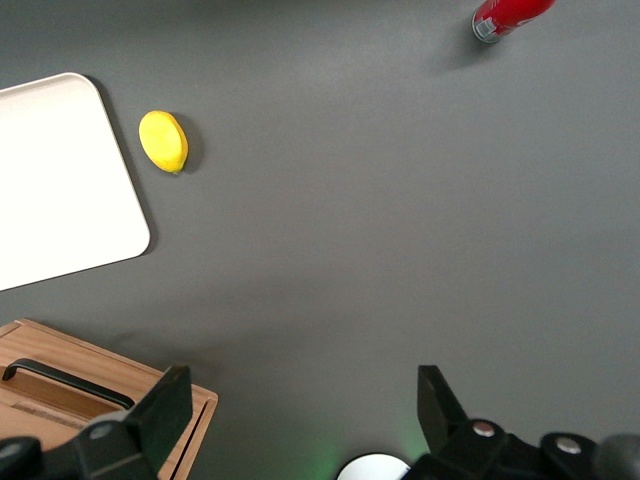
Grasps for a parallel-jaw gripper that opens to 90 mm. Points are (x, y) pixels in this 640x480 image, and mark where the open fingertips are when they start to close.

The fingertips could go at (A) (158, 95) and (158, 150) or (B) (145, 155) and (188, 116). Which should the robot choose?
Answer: B

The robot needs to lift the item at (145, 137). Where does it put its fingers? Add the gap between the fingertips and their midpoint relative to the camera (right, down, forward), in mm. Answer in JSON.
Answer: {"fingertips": [[144, 155], [194, 125]], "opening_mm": 85, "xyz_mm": [-221, -142, 546]}

